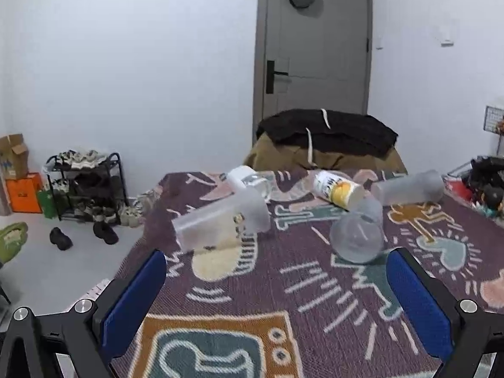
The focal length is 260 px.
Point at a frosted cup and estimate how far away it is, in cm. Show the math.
Position in the image: (216, 225)
Edges: (178, 243), (266, 205)
Apparent size = √((266 - 178)² + (243 - 205)²) = 96 px
Actual size ≈ 15.5 cm
Depth = focal length · actual size / apparent size = 260 · 15.5 / 96 = 42.0 cm
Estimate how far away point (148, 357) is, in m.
0.206
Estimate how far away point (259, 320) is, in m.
0.280
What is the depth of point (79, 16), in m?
1.310
